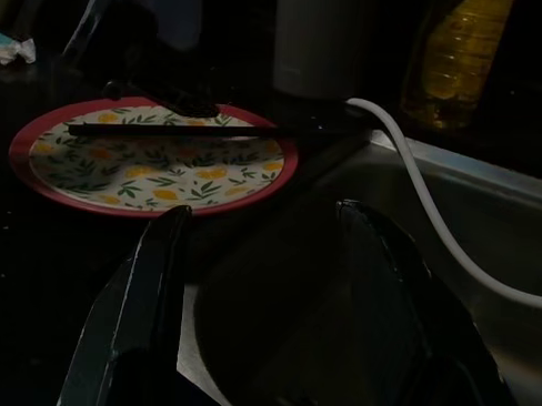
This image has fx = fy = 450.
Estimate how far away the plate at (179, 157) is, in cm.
33.9
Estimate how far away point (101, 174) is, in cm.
32.3
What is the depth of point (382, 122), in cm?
49.9
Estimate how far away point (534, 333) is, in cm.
42.7
